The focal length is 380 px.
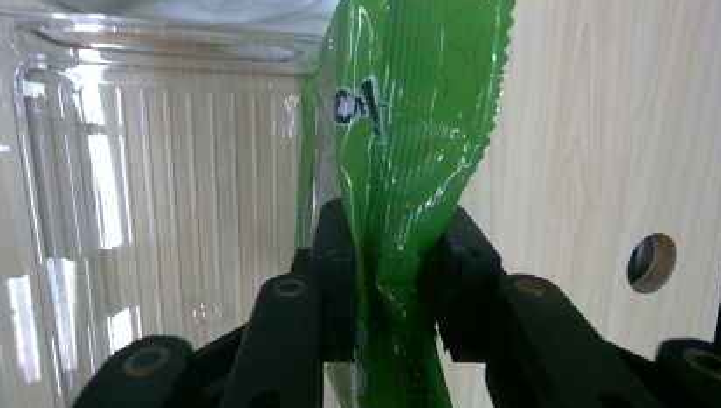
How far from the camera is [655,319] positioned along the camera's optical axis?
308 millimetres

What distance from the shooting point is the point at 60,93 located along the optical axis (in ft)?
0.558

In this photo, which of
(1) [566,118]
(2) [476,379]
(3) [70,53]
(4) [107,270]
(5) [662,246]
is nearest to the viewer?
(3) [70,53]

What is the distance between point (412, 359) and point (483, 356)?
15 mm

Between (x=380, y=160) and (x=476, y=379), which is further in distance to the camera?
(x=476, y=379)

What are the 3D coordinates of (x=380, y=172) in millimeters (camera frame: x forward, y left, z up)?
(79, -4, 7)

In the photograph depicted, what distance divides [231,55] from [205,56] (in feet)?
0.041

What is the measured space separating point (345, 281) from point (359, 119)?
0.105 feet

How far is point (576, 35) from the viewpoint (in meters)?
0.239

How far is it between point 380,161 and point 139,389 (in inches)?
2.19

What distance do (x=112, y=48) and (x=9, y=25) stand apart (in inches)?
1.52

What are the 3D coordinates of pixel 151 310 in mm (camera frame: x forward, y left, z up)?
(199, 111, -57)

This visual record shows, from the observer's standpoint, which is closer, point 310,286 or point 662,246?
point 310,286

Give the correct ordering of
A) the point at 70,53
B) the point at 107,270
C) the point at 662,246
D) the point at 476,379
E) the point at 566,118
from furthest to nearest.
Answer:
the point at 662,246, the point at 476,379, the point at 566,118, the point at 107,270, the point at 70,53

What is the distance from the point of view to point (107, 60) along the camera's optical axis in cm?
17.3

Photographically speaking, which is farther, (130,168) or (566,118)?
(566,118)

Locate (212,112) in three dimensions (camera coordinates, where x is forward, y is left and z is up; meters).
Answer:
(0.189, 0.074, 0.046)

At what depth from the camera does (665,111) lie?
0.886 ft

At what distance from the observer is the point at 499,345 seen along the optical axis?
71mm

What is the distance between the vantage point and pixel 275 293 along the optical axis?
69mm

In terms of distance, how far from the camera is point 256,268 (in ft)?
0.689

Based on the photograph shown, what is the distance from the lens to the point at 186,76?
0.599 feet

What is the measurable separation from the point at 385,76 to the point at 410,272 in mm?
42
